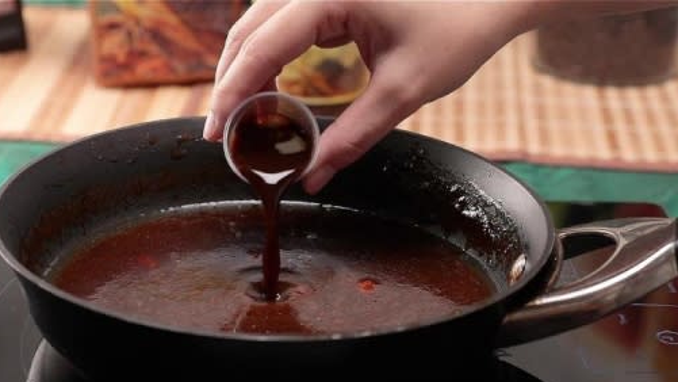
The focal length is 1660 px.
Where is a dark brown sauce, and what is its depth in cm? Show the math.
Location: (311, 272)
Edges: (56, 268), (486, 277)
Size in pixels = sqrt((486 - 56)^2 + (277 - 268)^2) = 430 px
Real size ≈ 22.0 cm
Distance = focal length * real size / size in pixels = 1660 * 22.0 / 430 = 84.9 cm
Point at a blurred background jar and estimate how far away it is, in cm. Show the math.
Location: (325, 76)
Edges: (278, 84), (368, 71)
Size in pixels = sqrt((368 - 278)^2 + (84 - 71)^2) = 91 px
Real size ≈ 6.2 cm
Distance = focal length * real size / size in pixels = 1660 * 6.2 / 91 = 113.1 cm
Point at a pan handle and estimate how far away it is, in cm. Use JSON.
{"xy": [613, 278], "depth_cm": 72.6}
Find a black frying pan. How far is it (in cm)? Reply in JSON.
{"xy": [313, 362], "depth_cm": 67.5}
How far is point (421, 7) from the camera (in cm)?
76.4
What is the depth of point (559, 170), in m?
1.068
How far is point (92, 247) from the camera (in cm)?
87.7
